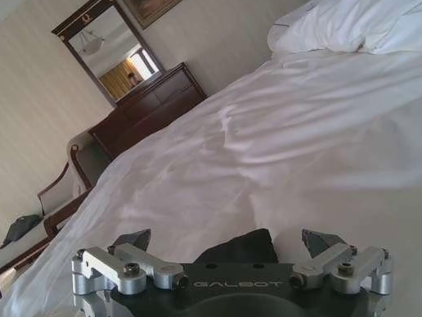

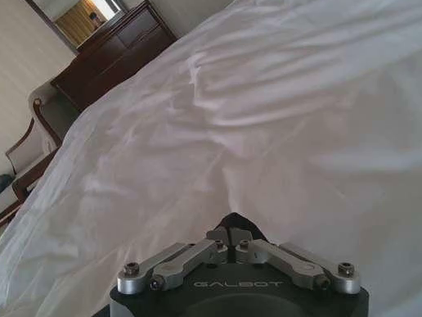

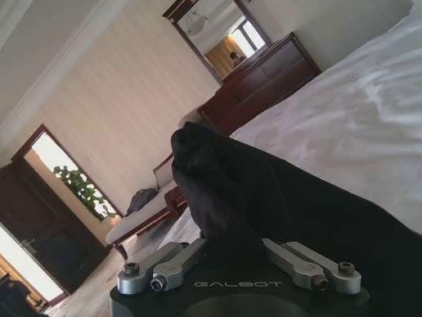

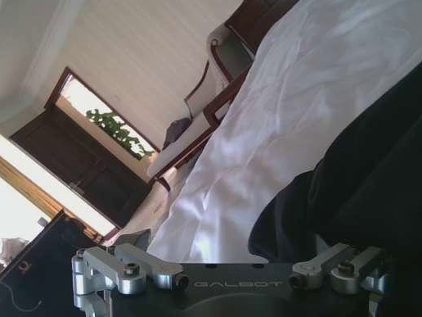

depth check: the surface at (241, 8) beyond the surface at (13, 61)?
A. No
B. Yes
A
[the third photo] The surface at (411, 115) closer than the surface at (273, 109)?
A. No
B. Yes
B
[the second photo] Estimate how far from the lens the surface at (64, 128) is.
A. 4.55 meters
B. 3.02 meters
B
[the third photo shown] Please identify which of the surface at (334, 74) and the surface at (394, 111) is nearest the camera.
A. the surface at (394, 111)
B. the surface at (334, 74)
A
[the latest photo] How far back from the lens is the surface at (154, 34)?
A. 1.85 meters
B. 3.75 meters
B
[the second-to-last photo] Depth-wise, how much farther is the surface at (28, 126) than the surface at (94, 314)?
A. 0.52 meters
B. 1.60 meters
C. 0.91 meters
B
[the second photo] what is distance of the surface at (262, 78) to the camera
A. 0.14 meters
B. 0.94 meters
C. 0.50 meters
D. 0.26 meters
C
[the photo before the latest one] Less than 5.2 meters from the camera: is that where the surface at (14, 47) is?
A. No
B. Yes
B
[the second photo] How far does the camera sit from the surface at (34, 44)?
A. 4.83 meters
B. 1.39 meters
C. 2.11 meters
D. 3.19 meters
D
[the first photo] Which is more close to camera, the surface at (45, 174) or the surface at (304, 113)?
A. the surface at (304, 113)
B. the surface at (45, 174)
A
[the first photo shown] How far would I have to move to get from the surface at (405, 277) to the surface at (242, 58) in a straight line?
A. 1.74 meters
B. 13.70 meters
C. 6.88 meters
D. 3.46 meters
D
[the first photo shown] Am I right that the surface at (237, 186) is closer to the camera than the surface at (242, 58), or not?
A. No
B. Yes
B
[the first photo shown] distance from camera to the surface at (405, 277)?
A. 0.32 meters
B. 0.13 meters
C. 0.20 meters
C
